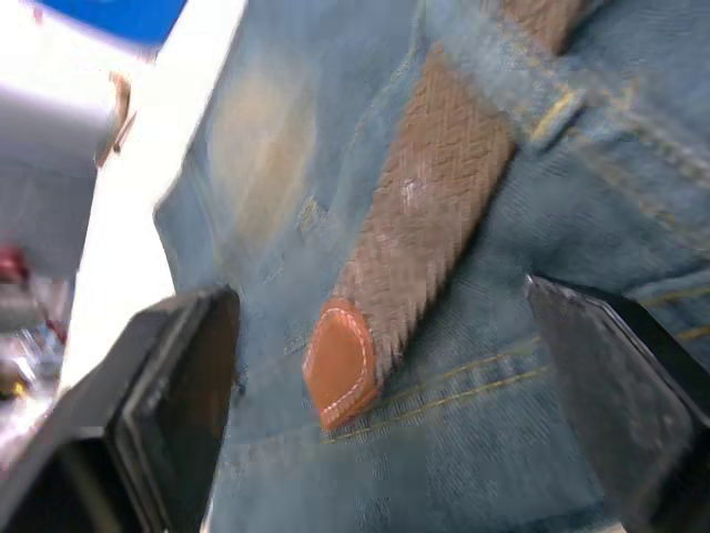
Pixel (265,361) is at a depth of 19.3 centimeters.
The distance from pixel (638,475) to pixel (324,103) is 18.6 centimeters.
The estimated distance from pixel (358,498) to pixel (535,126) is 11.2 centimeters.
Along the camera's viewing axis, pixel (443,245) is 11.3 centimeters out.
